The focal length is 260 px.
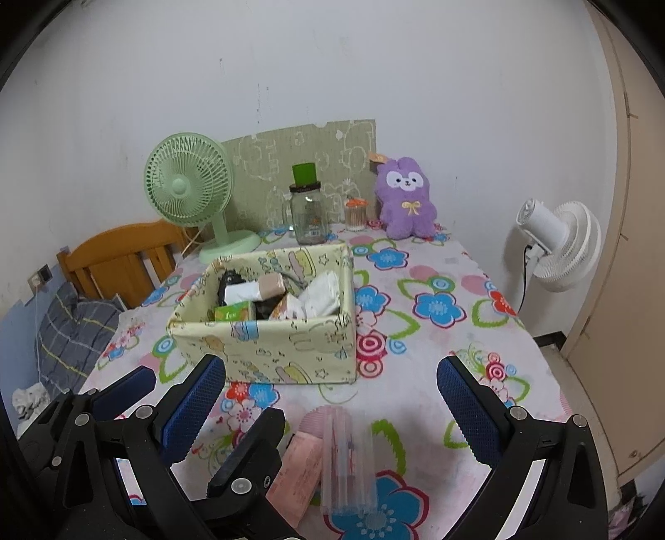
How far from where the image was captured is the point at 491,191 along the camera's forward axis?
62.7 cm

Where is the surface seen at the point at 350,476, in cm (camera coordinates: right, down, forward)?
(1.6, 15.6, 16.5)

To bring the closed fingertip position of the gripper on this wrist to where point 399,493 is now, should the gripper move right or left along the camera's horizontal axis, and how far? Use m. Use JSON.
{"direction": "right", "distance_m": 0.057}

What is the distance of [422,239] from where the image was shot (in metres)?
0.55

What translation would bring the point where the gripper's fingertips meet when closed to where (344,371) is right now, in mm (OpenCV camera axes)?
(13, 52, 122)

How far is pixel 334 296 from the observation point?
11.40 inches

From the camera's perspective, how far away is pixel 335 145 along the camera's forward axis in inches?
23.40

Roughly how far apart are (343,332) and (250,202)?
58.9cm

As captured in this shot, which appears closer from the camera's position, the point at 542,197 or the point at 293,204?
the point at 293,204

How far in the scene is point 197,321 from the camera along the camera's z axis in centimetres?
27.9

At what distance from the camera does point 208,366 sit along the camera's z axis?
0.10m

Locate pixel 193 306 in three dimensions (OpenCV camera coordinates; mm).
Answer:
(-167, 27, 279)

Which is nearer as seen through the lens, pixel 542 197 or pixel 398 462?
pixel 398 462

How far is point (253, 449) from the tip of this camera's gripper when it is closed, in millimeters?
65

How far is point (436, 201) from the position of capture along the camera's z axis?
26.07 inches

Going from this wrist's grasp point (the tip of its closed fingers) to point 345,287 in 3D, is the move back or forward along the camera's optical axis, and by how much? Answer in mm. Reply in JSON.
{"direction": "forward", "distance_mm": 123}

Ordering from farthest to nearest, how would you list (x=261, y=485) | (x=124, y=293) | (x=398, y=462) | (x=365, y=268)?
(x=124, y=293) → (x=365, y=268) → (x=398, y=462) → (x=261, y=485)

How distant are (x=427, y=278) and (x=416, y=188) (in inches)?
9.69

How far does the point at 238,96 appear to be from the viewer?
1.683ft

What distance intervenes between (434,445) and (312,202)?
502 millimetres

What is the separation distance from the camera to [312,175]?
52.3cm

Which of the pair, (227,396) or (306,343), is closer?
(306,343)

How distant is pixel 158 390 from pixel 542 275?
897mm

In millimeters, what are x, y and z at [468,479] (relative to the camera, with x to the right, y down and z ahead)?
(121, 171, 151)

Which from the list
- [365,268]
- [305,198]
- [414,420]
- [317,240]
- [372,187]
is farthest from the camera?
[372,187]

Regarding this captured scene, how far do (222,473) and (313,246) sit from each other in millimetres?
302

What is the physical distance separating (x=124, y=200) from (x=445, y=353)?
1.01 m
